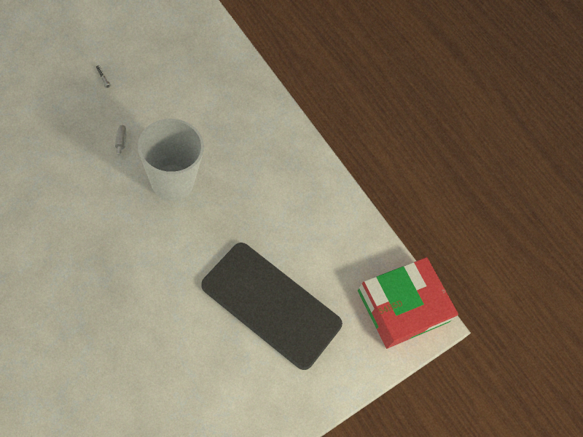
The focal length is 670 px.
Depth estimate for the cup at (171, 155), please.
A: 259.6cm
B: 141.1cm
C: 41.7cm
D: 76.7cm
D
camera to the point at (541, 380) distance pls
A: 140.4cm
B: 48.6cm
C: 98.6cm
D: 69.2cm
A
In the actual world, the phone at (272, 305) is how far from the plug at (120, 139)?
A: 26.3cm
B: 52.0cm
A
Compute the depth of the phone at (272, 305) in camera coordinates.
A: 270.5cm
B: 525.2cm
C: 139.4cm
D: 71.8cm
D
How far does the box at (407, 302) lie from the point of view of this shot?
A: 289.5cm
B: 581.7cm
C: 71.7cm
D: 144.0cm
C
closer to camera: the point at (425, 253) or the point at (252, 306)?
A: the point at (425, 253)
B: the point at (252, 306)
B
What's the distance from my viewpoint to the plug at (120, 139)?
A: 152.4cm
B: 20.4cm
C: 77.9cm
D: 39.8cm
C
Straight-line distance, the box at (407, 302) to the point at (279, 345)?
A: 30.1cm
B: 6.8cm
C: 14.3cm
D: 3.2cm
C
